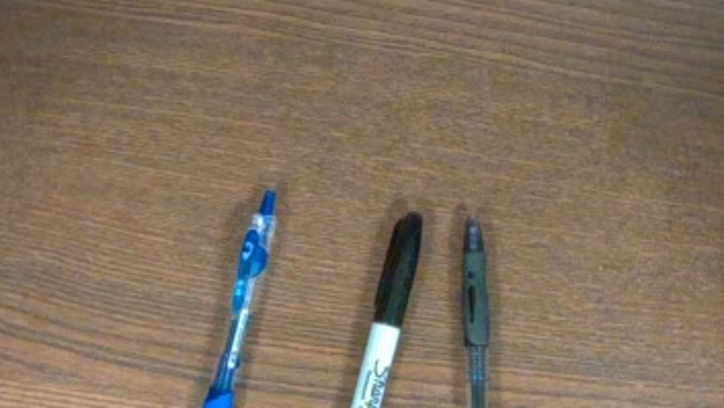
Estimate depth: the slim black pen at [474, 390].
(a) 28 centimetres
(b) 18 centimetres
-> a
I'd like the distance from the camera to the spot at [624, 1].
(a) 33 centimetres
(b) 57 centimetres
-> a
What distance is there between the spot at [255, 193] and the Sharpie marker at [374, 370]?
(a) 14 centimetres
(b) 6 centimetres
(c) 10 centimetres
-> c
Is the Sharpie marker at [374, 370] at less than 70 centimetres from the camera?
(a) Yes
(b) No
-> a
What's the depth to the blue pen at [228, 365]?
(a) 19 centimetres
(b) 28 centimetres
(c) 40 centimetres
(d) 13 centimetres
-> b
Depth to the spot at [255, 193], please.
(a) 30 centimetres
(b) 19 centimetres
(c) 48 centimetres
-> a
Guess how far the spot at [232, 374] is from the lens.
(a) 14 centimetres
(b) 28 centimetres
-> b
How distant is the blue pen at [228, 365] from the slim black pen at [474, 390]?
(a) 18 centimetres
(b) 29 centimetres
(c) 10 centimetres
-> c
